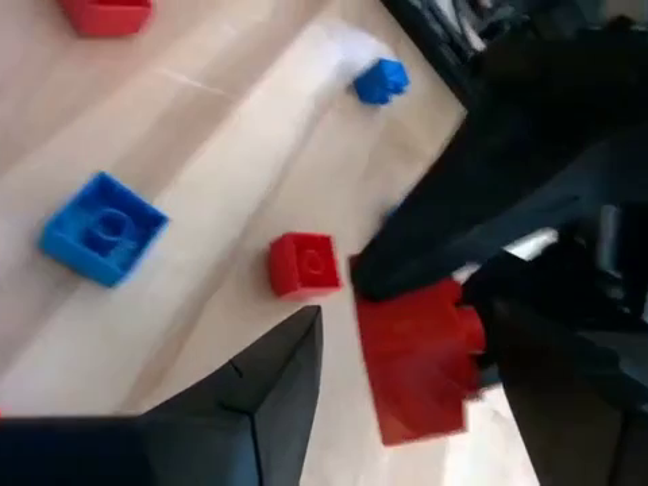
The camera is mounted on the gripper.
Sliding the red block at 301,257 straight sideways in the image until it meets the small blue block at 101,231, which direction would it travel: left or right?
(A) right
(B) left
B
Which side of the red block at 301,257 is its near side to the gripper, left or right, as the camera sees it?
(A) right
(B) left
A
